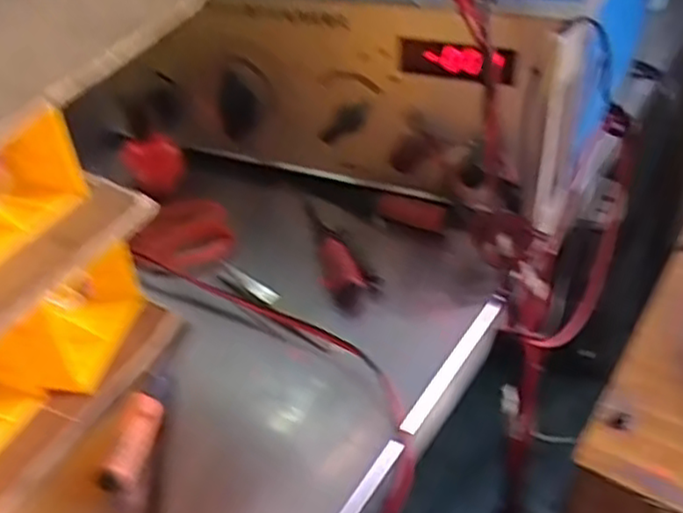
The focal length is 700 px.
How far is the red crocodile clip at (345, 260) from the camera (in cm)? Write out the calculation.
Opposite edges: (304, 204), (380, 291)
Actual size ~ 8.2 cm
Apparent size = sqrt((380 - 304)**2 + (291 - 204)**2) = 116 px
Depth = focal length * actual size / apparent size = 700 * 8.2 / 116 = 49.5 cm
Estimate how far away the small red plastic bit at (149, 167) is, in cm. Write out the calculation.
Opposite edges: (121, 160), (184, 160)
Actual size ~ 5.1 cm
Apparent size = 184 - 121 = 63 px
Depth = focal length * actual size / apparent size = 700 * 5.1 / 63 = 56.7 cm
